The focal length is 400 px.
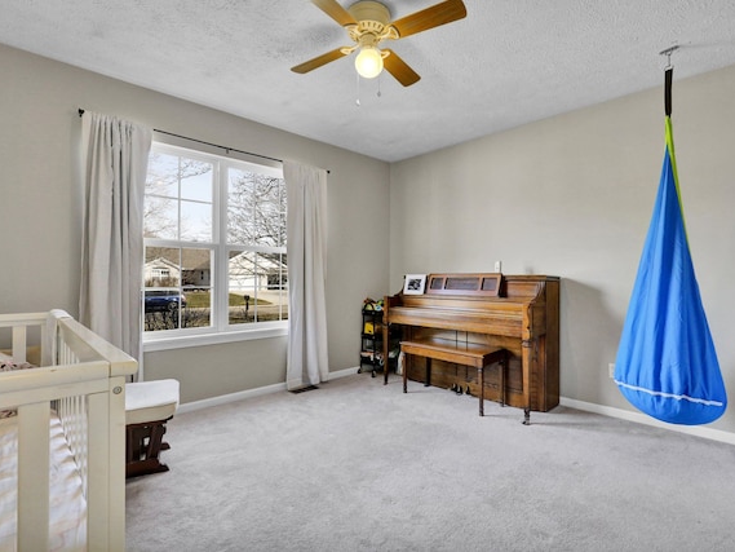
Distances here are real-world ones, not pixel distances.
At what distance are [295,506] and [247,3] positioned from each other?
2.60 metres

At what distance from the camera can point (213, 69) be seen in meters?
2.84

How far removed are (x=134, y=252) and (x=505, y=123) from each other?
11.0 ft

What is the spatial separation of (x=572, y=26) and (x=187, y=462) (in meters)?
3.42

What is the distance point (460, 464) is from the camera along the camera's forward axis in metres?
2.36

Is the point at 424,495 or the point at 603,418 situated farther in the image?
the point at 603,418

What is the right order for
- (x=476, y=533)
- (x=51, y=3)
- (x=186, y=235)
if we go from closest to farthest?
(x=476, y=533), (x=51, y=3), (x=186, y=235)

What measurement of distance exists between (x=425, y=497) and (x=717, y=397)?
1715 mm

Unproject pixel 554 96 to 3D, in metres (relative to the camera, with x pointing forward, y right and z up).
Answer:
(3.14, 1.50, 1.44)

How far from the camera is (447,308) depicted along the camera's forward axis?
12.1 feet

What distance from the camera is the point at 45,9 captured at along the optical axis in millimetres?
2257

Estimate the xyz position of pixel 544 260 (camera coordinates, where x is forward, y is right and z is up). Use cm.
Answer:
(359, 162, 14)

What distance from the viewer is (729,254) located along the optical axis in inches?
104

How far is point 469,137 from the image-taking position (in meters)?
4.09

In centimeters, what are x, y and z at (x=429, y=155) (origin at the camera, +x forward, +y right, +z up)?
(459, 72, 139)

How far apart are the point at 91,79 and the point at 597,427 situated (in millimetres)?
4473

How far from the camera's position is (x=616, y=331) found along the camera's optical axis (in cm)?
313

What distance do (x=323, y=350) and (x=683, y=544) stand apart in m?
3.13

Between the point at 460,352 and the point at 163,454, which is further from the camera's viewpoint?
the point at 460,352

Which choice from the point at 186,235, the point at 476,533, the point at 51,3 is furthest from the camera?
the point at 186,235

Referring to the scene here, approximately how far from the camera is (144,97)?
10.3ft

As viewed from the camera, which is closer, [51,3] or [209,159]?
[51,3]

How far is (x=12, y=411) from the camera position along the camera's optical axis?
192 centimetres
